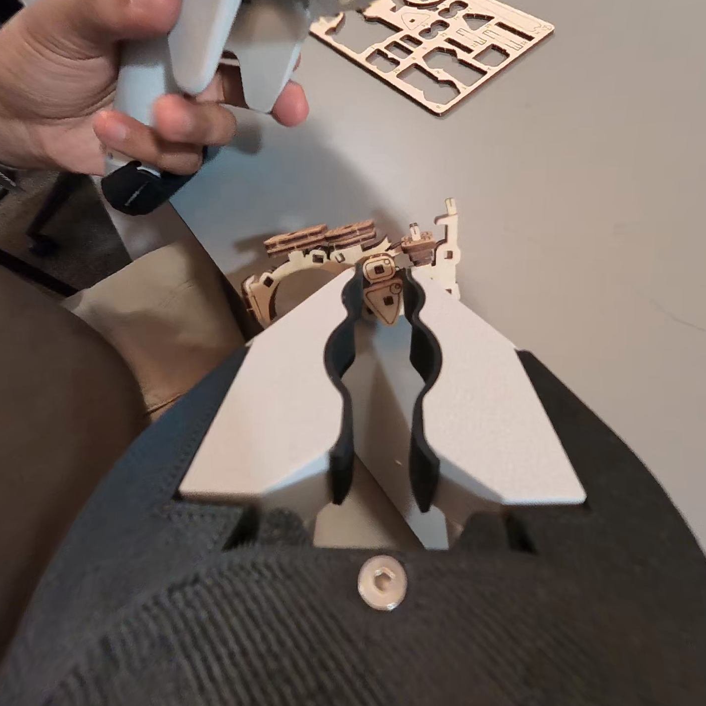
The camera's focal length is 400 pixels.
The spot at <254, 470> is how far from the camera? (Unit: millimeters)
It's 72 mm away.
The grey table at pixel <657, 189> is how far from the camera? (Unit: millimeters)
It's 158 mm away.
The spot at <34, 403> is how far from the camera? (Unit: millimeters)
It's 206 mm away.
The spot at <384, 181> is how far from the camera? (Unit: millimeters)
It's 198 mm away.
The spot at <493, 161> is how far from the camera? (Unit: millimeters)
It's 185 mm away.
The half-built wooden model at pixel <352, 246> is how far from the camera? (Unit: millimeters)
It's 149 mm away.
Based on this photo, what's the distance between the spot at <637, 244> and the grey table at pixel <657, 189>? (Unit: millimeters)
Around 31 mm.
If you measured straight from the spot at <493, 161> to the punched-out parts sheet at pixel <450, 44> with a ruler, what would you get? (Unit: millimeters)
Looks like 101 mm.
